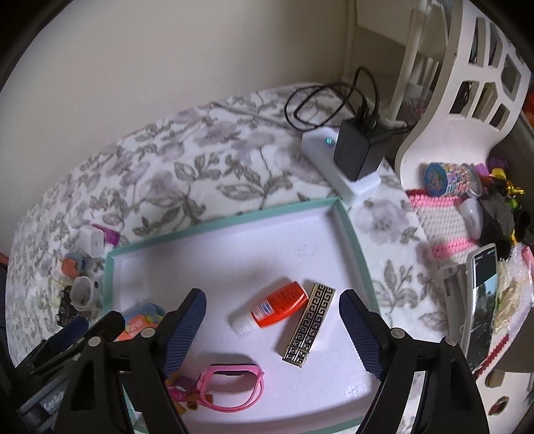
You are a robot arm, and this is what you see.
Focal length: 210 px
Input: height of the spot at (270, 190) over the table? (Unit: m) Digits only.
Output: 0.000
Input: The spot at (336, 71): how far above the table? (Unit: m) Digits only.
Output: 0.015
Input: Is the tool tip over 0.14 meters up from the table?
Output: no
